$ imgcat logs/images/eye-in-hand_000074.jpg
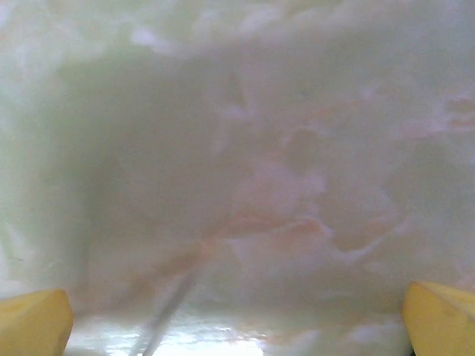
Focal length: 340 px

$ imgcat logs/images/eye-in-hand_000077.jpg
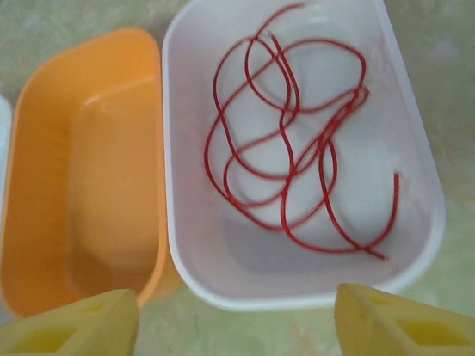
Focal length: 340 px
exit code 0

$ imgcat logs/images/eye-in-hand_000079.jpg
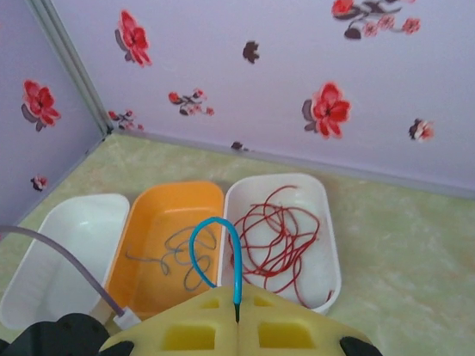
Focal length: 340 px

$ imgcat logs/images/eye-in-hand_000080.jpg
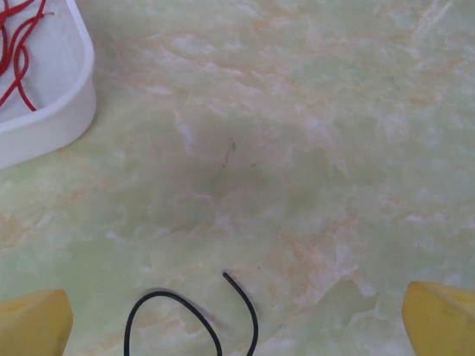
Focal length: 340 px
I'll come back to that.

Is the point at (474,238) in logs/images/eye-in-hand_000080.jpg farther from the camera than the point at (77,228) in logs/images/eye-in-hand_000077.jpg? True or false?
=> False
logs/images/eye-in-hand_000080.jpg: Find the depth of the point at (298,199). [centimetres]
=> 27.1 centimeters
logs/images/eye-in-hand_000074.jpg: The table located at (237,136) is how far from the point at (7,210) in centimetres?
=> 7.9 centimeters
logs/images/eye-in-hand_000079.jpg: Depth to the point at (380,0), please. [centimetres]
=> 45.5 centimeters
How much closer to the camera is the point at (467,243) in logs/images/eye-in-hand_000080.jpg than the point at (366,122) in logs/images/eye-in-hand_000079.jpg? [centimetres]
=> 31.0 centimeters
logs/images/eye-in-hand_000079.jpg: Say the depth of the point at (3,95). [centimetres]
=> 67.8 centimeters
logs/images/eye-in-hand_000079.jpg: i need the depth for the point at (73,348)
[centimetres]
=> 26.6 centimeters
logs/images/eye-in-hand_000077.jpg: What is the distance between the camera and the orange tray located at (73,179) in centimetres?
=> 34.7 centimeters
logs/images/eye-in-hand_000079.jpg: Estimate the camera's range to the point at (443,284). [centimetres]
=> 47.2 centimeters
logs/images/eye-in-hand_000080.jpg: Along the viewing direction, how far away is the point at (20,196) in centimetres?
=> 23.6 centimeters
